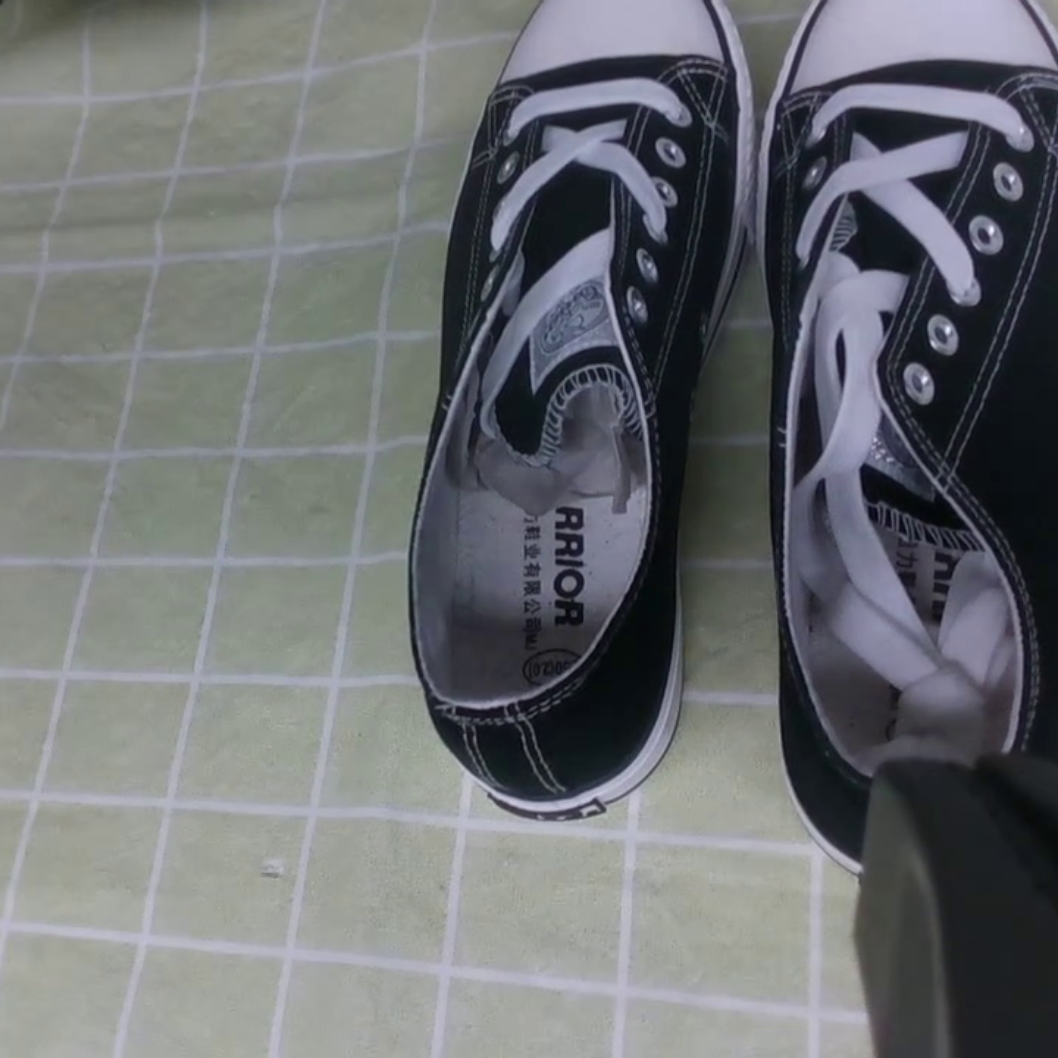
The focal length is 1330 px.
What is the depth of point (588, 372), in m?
0.322
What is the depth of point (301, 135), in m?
0.497
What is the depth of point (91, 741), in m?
0.428
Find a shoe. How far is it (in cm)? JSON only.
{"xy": [600, 215], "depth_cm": 34.9}
